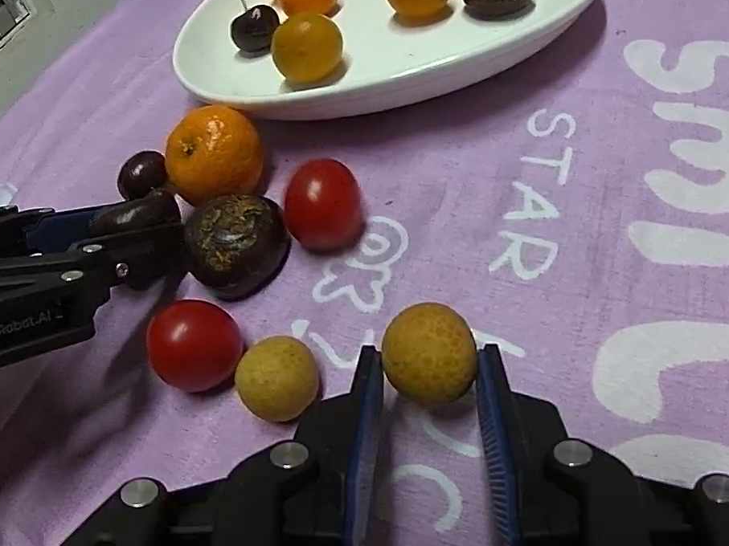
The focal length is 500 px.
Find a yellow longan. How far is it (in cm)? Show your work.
Location: (428, 364)
Edges: (412, 305), (446, 406)
Size in the image = sqrt((446 - 412)**2 + (406 - 305)**2) = 107 px
Real size ~ 2.5 cm
Distance = focal length * real size / size in the image = 500 * 2.5 / 107 = 11.7 cm
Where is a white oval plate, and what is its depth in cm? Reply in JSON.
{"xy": [541, 26], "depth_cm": 18.4}
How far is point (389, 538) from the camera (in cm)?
11.4
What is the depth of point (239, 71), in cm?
26.5
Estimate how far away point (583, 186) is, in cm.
17.5
